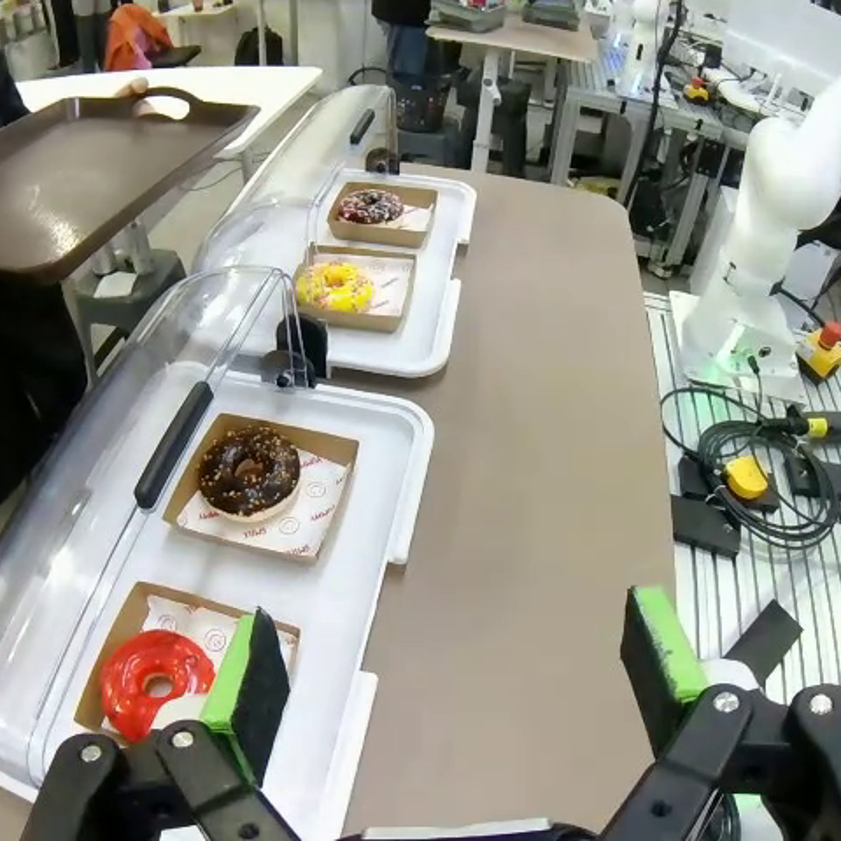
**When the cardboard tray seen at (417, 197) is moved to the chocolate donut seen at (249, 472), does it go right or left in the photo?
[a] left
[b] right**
a

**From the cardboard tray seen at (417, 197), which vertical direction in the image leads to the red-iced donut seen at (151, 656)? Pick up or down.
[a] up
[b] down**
b

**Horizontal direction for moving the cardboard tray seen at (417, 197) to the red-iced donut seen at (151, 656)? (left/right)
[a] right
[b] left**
b

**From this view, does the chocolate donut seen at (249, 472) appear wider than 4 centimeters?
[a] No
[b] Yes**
b

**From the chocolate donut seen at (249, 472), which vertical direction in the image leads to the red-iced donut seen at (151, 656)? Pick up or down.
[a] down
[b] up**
a

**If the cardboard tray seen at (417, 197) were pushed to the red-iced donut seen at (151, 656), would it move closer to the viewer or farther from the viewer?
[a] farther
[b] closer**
b

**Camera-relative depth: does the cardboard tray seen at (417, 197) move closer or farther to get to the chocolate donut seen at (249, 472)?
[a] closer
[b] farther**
a

